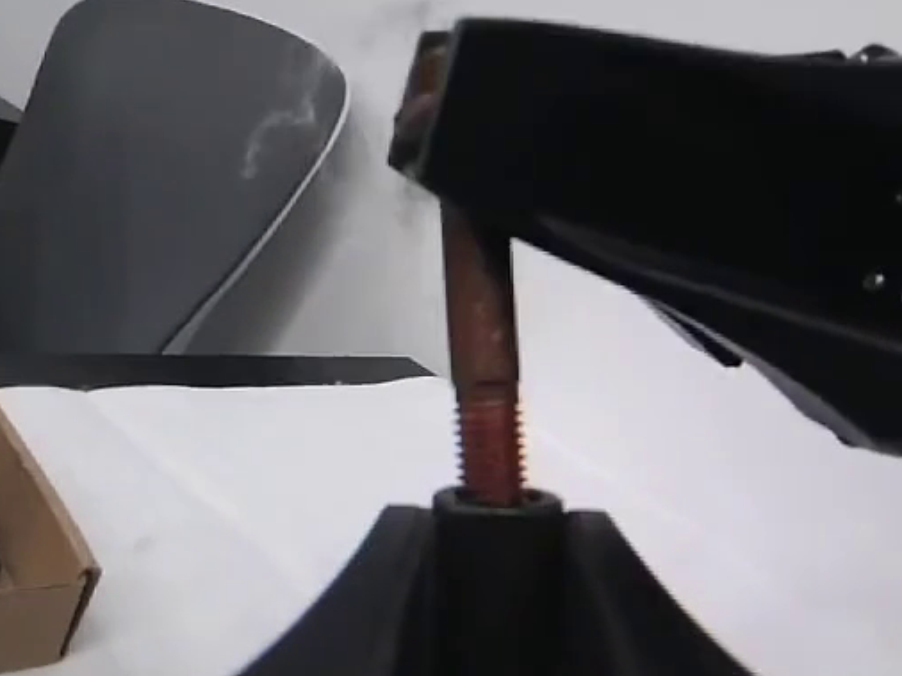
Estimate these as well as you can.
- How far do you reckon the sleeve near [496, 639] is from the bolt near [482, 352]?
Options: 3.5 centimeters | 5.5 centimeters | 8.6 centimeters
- 3.5 centimeters
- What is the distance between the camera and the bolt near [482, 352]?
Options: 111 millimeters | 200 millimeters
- 111 millimeters
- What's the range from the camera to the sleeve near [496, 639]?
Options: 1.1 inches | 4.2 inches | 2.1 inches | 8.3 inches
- 4.2 inches
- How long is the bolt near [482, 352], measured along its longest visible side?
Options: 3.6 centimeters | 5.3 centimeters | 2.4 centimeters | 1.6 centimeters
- 3.6 centimeters
